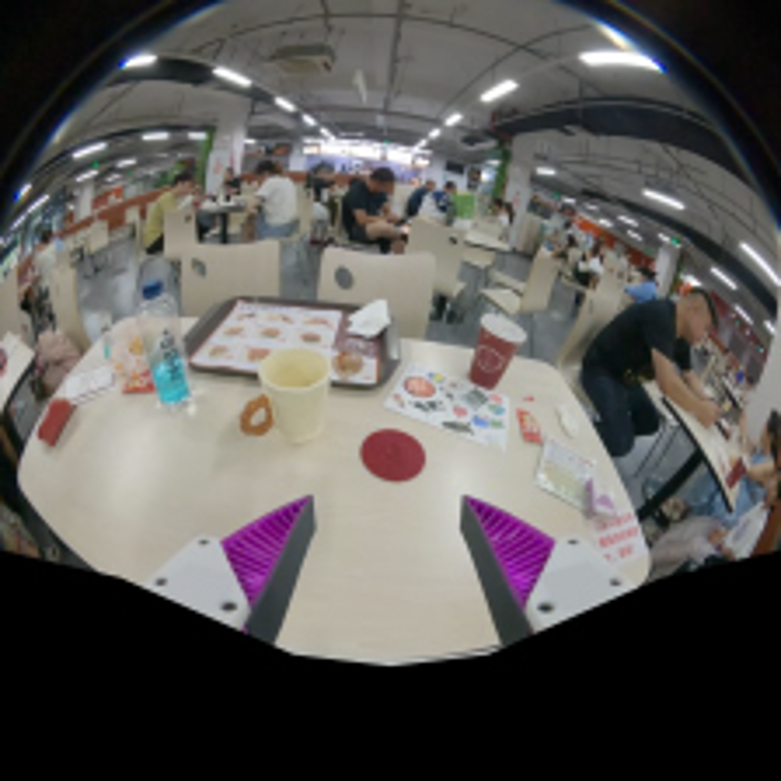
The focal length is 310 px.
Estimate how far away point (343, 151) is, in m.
5.50
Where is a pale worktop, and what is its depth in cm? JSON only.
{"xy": [385, 594], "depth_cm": 26.4}
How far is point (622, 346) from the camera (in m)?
0.95
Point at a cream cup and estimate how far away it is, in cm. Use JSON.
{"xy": [294, 392], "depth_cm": 33.0}
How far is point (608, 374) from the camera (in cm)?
109.4
